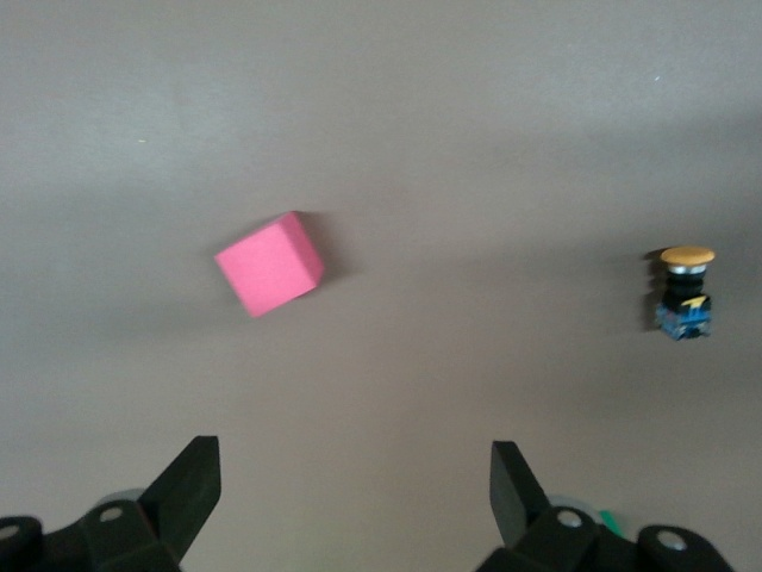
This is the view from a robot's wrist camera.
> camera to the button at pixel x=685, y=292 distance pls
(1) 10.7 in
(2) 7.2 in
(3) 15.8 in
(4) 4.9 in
(3)
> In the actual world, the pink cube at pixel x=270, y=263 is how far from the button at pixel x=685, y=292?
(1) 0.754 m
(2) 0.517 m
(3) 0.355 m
(3)
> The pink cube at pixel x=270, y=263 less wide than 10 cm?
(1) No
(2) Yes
(2)
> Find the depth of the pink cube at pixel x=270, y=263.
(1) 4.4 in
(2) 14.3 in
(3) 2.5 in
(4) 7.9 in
(2)
